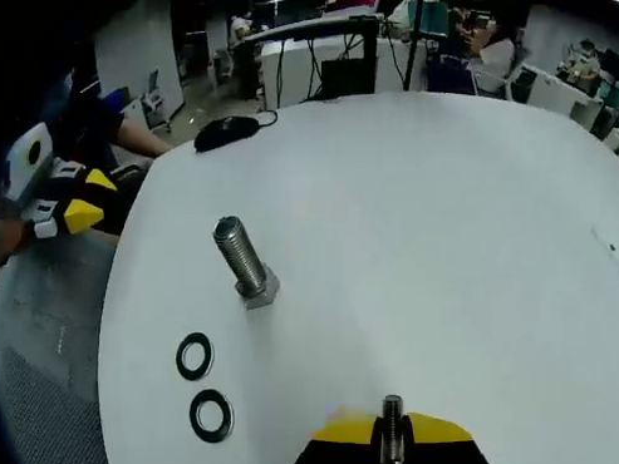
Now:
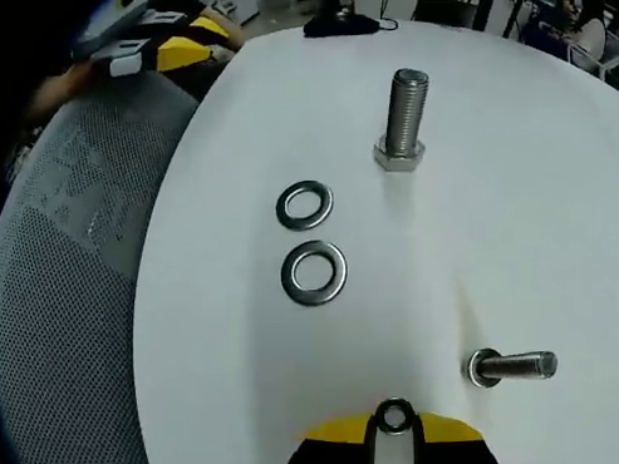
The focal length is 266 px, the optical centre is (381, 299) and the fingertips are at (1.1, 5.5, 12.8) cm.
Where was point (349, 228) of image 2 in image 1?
[230, 371]
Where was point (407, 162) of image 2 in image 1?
[263, 297]
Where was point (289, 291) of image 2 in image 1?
[198, 433]
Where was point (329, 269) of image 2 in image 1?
[221, 412]
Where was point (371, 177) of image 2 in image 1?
[238, 318]
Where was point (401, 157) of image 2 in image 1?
[258, 294]
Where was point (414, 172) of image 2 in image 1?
[274, 302]
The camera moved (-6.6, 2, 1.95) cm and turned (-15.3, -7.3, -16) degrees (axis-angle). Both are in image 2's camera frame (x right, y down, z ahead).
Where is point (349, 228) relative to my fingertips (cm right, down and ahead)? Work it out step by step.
Match in image 1: (230, 371)
Lens distortion: too large to triangulate
Depth: about 14.6 cm
Right of the camera = (x - centre x) * depth / focal length = (349 - 381) * 14.6 / 266 = -1.8 cm
Down from the camera = (y - centre y) * depth / focal length = (228 - 299) * 14.6 / 266 = -3.9 cm
Offset = (right, down, depth) - fingertips = (-1.8, -3.9, 14.6) - (1.1, 5.5, 12.8) = (-2.9, -9.4, 1.8) cm
Would closing now pinch that exact spot? no
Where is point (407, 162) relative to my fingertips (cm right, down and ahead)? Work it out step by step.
Match in image 1: (263, 297)
Lens distortion: too large to triangulate
Depth: about 15.1 cm
Right of the camera: about 1.6 cm
Down from the camera: about -8.7 cm
Offset = (right, down, depth) - fingertips = (1.6, -8.7, 15.1) - (1.1, 5.5, 12.8) = (0.5, -14.2, 2.3) cm
Would closing now pinch that exact spot? no
